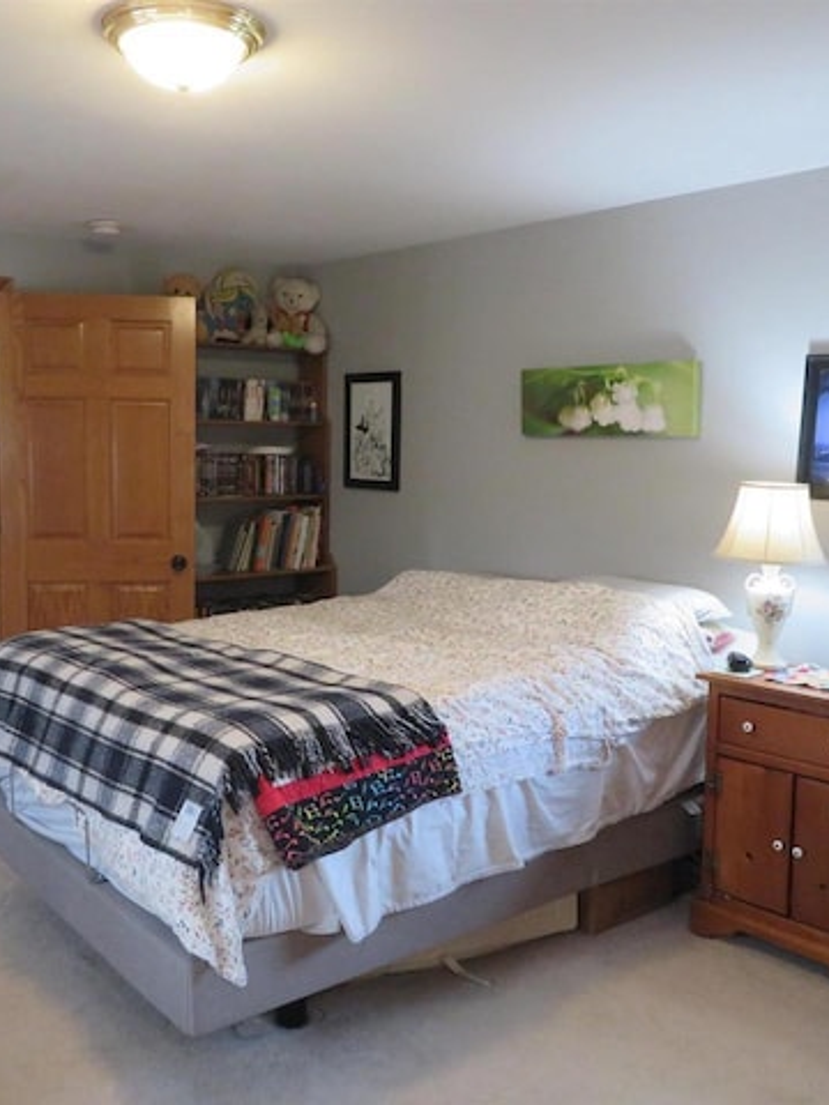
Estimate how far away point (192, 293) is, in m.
4.523
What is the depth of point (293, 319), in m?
4.910
